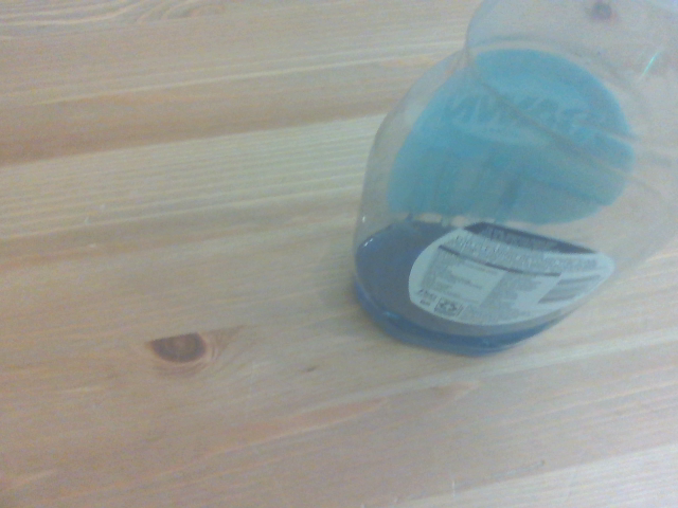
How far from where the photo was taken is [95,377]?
0.30 m

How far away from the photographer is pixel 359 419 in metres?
0.30

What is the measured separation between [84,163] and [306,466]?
7.58 inches

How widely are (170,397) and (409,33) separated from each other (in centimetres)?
24.8

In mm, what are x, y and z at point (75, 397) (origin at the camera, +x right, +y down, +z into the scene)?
(-118, 62, 293)

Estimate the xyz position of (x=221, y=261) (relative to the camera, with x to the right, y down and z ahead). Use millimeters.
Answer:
(-57, 0, 322)

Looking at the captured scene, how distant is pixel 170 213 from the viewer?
33.0 cm

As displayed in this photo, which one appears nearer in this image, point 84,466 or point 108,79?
point 84,466

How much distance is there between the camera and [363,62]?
0.37 metres

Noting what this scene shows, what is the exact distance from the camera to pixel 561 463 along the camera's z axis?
0.29m

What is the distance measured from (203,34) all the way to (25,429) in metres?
0.23

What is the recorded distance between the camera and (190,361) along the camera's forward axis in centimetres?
30.2

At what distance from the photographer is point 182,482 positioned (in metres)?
0.28

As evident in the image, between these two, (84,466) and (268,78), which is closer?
(84,466)

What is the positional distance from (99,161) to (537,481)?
0.27m

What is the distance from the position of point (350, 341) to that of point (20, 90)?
0.743 ft

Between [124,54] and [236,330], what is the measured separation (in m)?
0.18

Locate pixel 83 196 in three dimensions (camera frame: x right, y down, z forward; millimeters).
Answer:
(-130, -34, 331)

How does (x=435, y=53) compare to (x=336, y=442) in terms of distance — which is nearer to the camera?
(x=336, y=442)

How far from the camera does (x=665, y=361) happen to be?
12.47 inches

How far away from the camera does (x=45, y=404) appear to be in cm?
29.1
